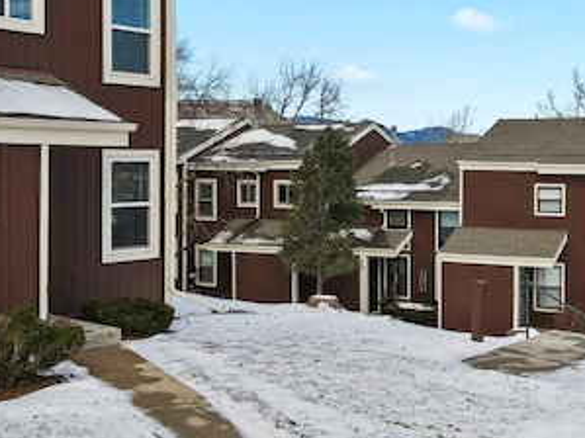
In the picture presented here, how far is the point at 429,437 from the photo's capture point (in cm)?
743

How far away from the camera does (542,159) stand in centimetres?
2411

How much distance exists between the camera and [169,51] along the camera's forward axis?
44.7 feet

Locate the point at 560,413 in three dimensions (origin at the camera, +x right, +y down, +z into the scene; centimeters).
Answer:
(297, 215, 846)

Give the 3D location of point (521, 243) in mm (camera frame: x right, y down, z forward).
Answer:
(7116, 767, 23620)

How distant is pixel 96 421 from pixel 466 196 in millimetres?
19983

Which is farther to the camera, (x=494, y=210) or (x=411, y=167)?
(x=411, y=167)

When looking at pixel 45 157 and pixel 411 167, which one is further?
pixel 411 167

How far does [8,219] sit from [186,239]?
22.0 metres

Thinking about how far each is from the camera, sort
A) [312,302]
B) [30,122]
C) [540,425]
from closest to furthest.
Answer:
1. [540,425]
2. [30,122]
3. [312,302]

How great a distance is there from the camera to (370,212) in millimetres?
29156

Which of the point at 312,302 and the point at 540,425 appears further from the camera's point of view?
the point at 312,302

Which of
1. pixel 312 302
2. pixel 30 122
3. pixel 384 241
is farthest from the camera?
pixel 384 241

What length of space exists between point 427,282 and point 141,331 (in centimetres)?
1784

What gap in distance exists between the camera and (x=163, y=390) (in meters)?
8.64

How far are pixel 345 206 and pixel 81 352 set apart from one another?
15.8 metres

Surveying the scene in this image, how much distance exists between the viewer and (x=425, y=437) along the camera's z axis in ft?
24.4

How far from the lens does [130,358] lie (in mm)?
10049

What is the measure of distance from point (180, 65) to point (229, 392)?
147 feet

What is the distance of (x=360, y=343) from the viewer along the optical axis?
40.3ft

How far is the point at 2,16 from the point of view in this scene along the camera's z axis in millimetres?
11679

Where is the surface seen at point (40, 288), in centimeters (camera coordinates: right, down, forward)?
(-307, 84, 1010)

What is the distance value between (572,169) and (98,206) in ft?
52.3
